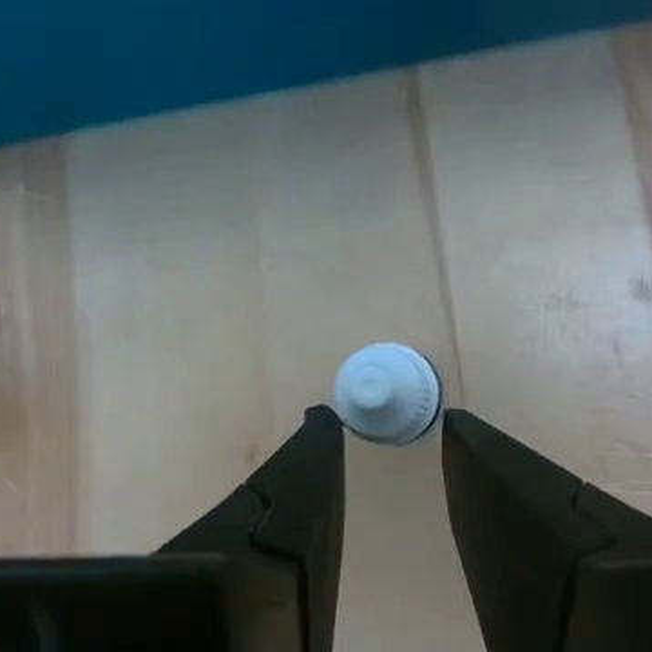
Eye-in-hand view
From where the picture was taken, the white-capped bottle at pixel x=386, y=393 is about 4.1 in away.
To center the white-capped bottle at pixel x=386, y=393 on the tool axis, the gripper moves 0.1 in left and 0.3 in up.
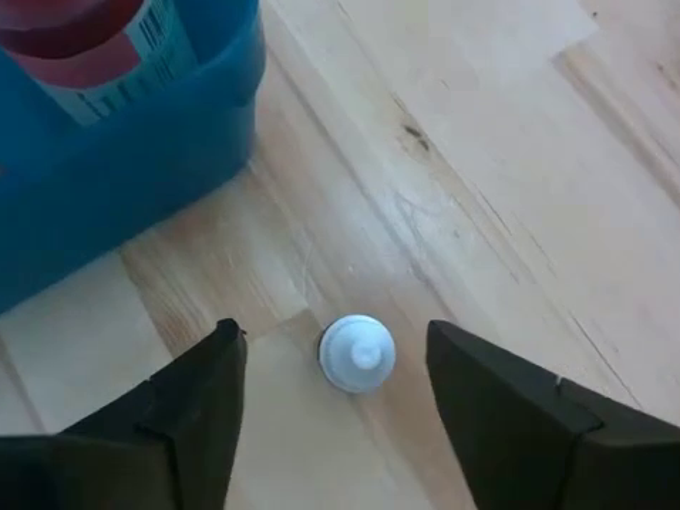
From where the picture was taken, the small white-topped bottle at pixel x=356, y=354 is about 4.0 in away.
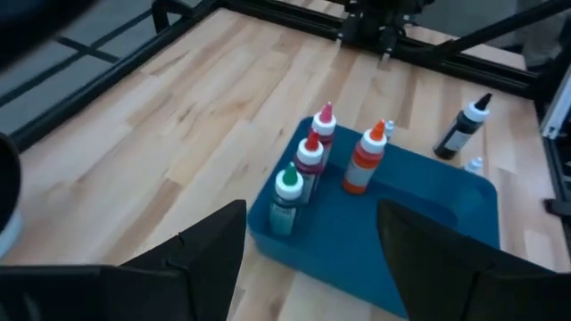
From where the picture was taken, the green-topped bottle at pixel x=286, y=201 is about 11.5 in away.
